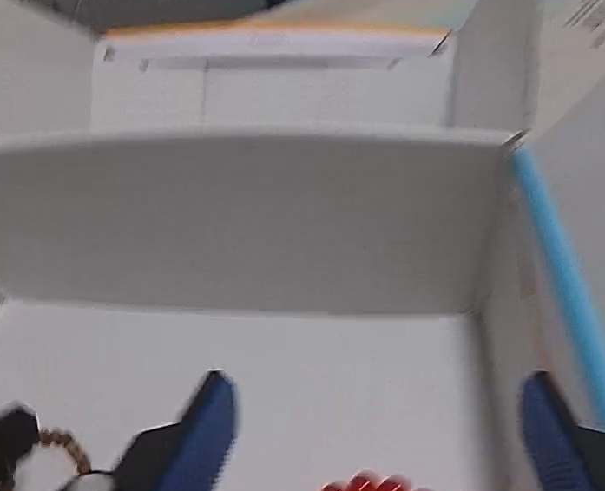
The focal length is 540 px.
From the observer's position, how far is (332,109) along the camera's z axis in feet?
1.503

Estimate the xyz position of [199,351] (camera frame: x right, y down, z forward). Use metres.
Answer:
(-0.060, 0.060, 0.299)

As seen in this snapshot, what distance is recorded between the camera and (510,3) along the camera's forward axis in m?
0.261

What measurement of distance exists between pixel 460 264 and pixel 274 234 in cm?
10.0

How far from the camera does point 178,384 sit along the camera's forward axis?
0.927 feet

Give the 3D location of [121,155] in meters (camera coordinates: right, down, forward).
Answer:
(-0.092, -0.045, 0.257)

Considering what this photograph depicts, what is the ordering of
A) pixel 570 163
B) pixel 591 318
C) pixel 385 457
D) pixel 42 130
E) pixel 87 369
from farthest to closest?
pixel 570 163 → pixel 42 130 → pixel 87 369 → pixel 385 457 → pixel 591 318

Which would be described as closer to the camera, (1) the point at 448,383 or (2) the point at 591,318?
(2) the point at 591,318

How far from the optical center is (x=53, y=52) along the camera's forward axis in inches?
15.73

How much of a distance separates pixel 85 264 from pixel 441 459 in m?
0.228

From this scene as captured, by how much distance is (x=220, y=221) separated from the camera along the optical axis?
277mm

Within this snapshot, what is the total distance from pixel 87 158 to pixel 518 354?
0.755ft

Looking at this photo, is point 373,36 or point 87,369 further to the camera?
point 373,36

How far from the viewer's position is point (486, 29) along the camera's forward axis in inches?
12.73

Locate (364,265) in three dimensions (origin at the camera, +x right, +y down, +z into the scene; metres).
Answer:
(0.033, 0.010, 0.285)

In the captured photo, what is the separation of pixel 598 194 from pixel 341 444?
307 millimetres

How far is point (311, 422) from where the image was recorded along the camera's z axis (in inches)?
10.21

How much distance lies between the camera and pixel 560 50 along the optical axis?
68.9cm

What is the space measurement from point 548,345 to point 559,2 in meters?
0.894

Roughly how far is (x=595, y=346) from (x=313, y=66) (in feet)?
1.229

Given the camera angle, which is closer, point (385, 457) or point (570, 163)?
point (385, 457)

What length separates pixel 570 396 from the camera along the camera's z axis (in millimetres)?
151

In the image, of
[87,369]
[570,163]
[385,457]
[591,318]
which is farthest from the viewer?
[570,163]
